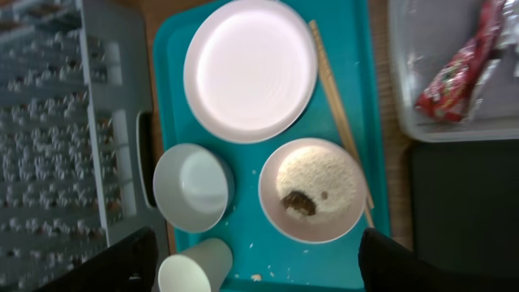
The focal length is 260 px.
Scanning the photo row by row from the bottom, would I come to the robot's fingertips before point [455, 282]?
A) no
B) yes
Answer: A) no
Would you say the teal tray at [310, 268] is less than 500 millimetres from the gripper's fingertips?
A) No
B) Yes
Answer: B) Yes
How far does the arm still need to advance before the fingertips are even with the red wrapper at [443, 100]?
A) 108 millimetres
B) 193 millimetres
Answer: B) 193 millimetres
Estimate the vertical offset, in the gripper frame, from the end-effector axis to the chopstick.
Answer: Up 13 millimetres
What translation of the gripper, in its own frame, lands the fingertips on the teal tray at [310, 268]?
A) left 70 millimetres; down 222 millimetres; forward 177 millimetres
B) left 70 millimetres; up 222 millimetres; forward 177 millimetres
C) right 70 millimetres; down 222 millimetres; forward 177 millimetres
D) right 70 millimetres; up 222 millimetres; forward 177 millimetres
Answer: C) right 70 millimetres; down 222 millimetres; forward 177 millimetres
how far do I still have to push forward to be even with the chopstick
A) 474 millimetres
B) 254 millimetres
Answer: B) 254 millimetres
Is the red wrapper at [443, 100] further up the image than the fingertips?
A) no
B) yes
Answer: B) yes
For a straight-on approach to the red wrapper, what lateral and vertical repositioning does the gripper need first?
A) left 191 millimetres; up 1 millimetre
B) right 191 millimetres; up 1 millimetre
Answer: B) right 191 millimetres; up 1 millimetre
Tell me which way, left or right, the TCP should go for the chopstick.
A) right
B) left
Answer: A) right
